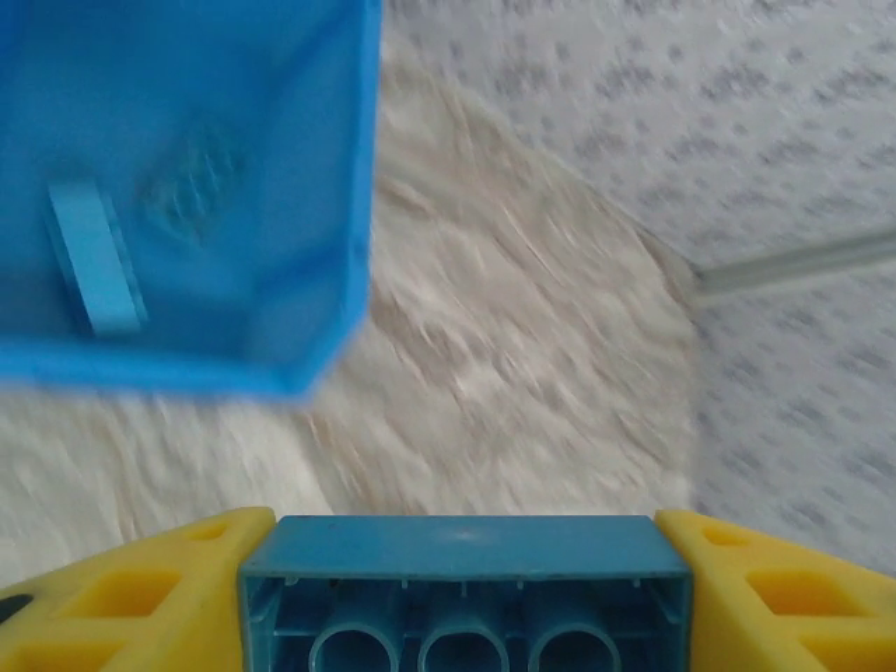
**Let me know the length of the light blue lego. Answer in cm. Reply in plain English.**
The span of the light blue lego along its longest direction is 7.1 cm.

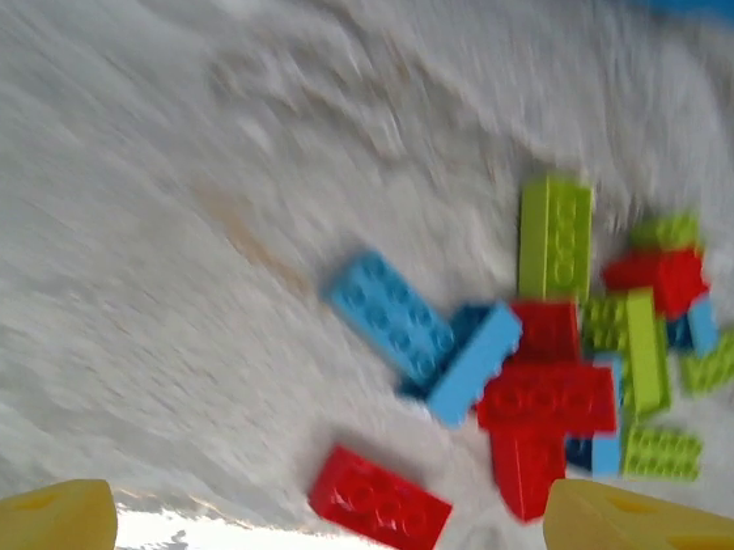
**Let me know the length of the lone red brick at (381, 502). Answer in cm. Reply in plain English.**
The span of the lone red brick at (381, 502) along its longest direction is 6.7 cm.

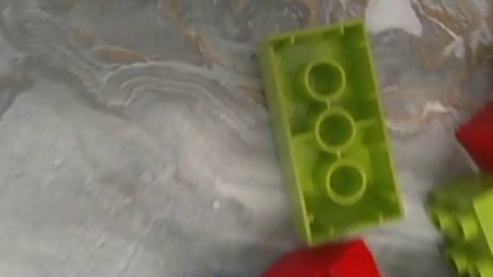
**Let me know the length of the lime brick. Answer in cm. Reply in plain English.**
The span of the lime brick along its longest direction is 6.3 cm.

